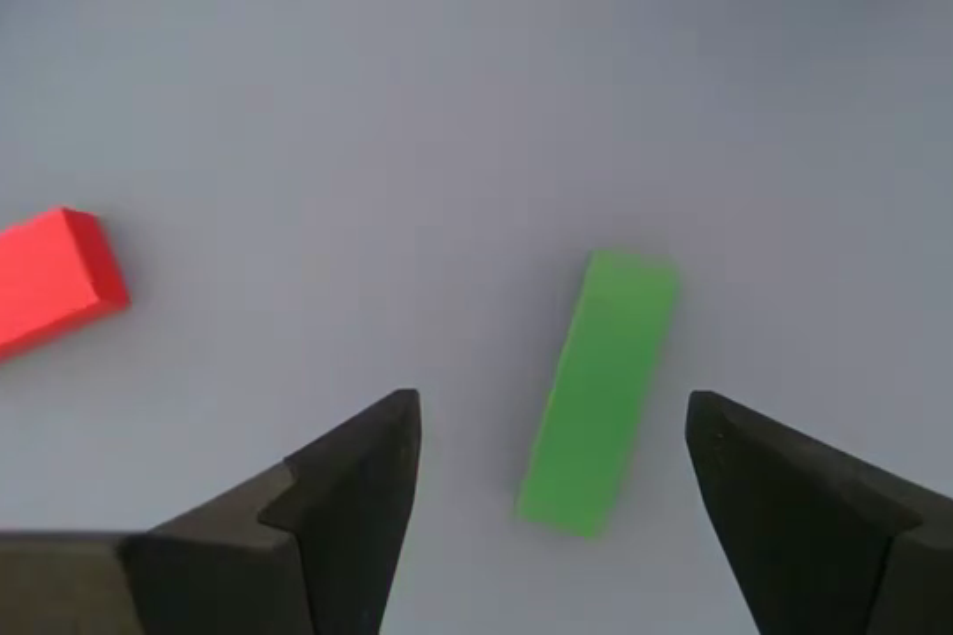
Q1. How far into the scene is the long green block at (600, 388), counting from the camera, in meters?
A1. 0.15 m, roughly.

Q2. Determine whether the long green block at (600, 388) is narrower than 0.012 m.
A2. no

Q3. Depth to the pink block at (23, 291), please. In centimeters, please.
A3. About 16 cm.

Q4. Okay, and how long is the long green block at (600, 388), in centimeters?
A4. Around 8 cm, longest side.

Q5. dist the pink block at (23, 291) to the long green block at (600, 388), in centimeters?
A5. ~16 cm

